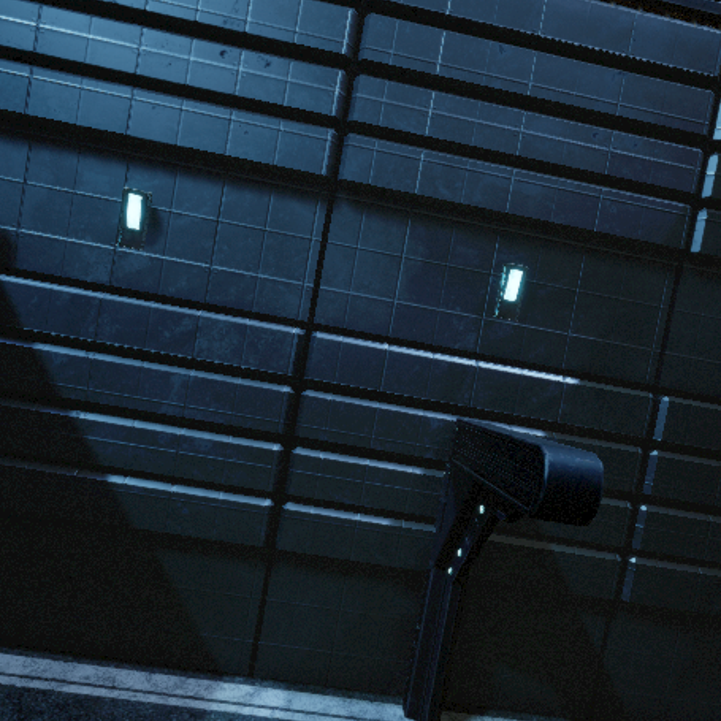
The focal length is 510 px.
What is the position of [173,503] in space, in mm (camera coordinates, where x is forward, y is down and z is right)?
(7942, 2305, -2985)

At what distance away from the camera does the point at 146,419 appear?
8185mm

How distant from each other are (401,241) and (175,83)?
4201 millimetres

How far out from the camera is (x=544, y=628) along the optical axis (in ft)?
27.5

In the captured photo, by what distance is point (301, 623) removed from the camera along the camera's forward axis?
8.17 meters

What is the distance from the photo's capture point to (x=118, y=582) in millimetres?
8041

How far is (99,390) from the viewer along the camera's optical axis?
796 cm

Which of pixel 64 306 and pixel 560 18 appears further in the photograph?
pixel 560 18

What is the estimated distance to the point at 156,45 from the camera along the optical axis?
27.0 feet

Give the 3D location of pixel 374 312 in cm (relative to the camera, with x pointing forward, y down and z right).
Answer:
(846, -74, 24)

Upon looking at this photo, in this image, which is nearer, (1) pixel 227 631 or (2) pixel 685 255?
(1) pixel 227 631

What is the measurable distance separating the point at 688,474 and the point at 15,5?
12912mm

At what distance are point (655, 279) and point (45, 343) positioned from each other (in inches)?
397

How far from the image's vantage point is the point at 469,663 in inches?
326

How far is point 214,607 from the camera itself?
8104 mm

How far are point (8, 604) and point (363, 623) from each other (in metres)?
5.78

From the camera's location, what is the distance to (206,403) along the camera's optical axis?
26.4 ft

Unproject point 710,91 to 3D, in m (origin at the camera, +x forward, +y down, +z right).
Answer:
(8.77, -4.39, 5.78)

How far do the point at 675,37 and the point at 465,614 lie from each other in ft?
33.2

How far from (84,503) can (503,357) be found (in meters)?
7.16
